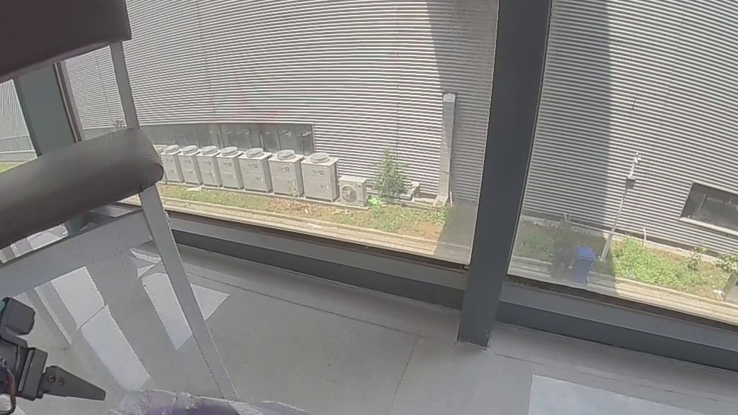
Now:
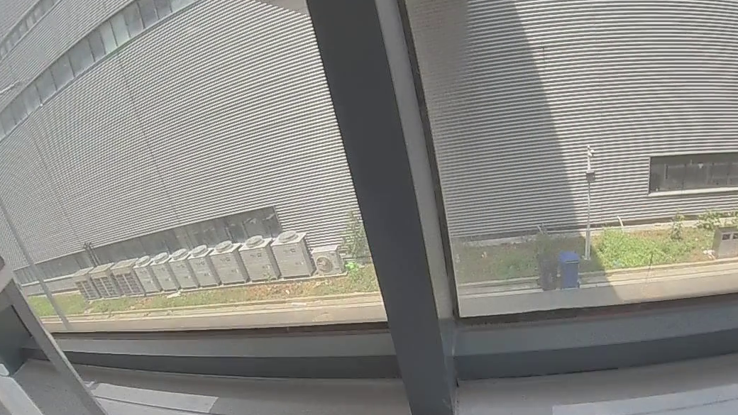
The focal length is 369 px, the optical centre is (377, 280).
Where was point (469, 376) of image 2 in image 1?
[500, 321]
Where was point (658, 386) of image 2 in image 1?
[634, 366]
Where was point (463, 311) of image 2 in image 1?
[508, 271]
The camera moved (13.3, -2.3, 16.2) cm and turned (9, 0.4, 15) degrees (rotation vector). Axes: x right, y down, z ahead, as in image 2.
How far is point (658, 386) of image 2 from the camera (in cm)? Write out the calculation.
In image 1: (634, 366)
Lens distortion: too large to triangulate
Estimated depth ~ 43.0 cm
